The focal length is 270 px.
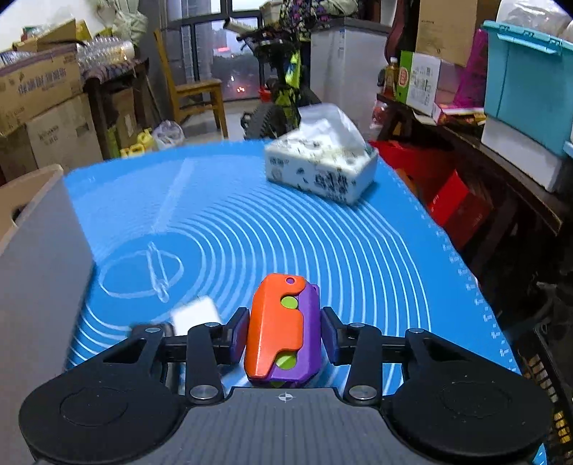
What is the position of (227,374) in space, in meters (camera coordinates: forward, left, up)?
(0.162, 0.041, -0.096)

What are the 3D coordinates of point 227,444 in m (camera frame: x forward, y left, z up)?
(0.039, 0.011, -0.040)

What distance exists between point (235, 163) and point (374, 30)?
115.6 cm

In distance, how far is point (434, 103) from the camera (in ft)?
2.315

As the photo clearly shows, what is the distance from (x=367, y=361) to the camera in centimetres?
7.0

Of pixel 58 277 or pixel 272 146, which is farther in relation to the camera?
pixel 272 146

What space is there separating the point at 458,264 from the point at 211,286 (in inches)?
9.94

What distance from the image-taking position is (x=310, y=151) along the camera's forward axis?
327mm

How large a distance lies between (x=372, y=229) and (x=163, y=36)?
79.86 inches

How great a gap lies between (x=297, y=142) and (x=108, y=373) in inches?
13.28

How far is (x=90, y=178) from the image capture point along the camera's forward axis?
437 mm

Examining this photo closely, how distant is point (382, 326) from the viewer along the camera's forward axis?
0.639 feet

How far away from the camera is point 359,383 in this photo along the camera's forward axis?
0.059 metres

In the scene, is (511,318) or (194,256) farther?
(511,318)

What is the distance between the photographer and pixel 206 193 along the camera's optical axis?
0.358m

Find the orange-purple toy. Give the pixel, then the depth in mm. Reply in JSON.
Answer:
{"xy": [281, 331], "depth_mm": 117}

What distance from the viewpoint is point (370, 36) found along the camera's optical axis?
1.009 meters
